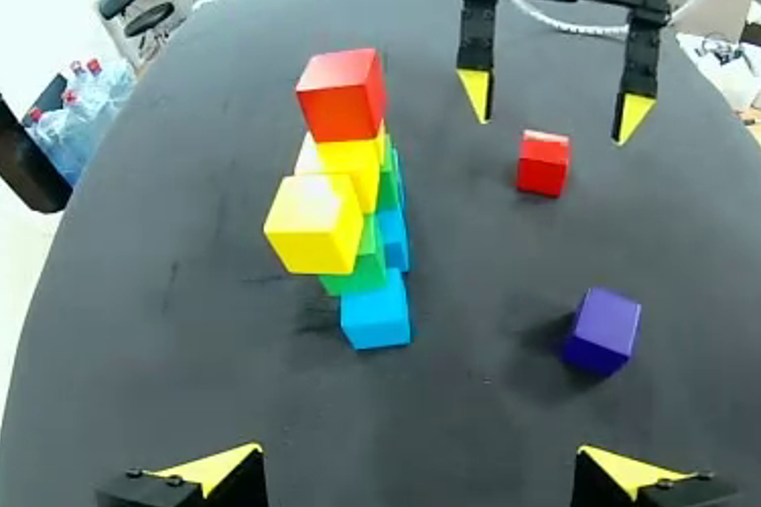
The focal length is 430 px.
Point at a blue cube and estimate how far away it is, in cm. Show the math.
Pixel: (372, 319)
Edge pixels: (342, 316), (406, 307)
Size in pixels = sqrt((406 - 342)^2 + (316 - 307)^2) = 65 px
Actual size: about 3.1 cm
Depth = focal length * actual size / size in pixels = 430 * 3.1 / 65 = 20.5 cm
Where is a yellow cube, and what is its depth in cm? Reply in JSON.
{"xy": [313, 218], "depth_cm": 15.9}
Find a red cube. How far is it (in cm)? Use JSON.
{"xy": [544, 155], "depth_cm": 24.7}
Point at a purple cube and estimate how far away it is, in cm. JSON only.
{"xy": [603, 337], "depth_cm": 18.7}
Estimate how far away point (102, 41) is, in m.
1.728
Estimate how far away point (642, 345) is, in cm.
21.3
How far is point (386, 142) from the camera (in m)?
0.212
